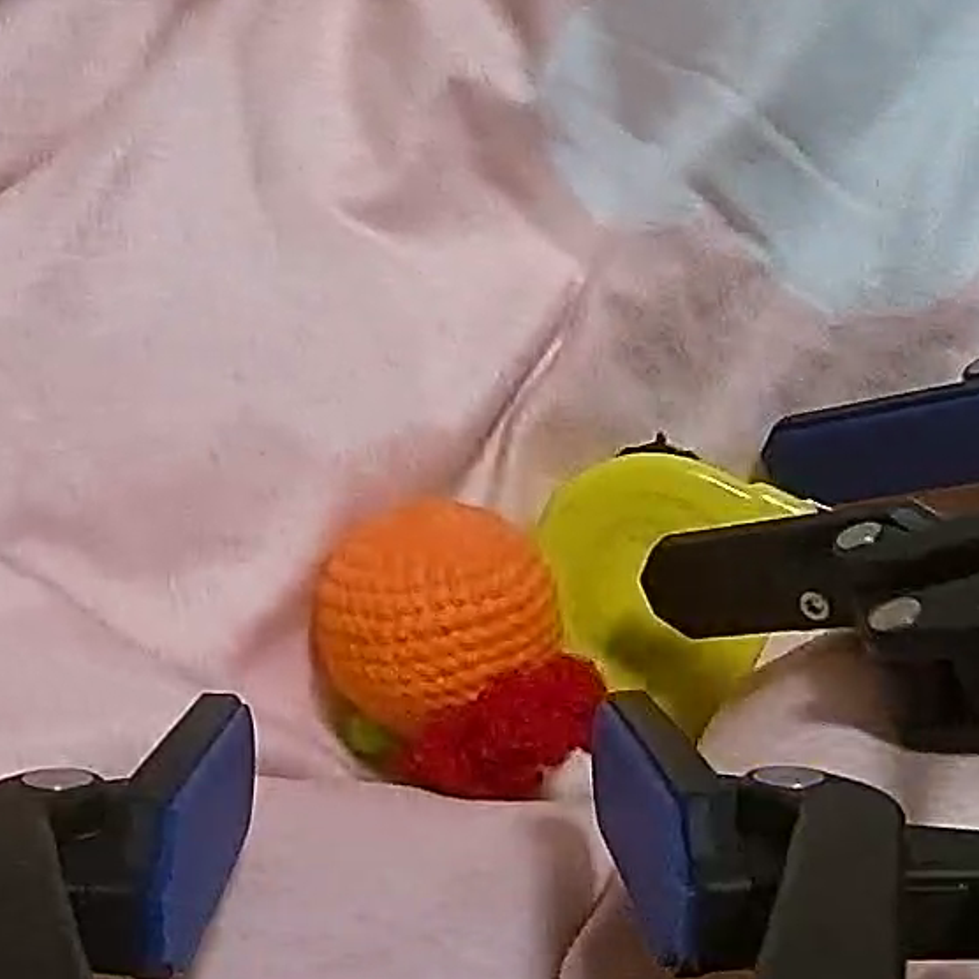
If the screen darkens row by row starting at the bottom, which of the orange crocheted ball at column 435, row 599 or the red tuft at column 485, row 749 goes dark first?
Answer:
the red tuft
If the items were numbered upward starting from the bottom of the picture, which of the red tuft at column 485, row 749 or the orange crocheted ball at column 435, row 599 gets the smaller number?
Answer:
the red tuft
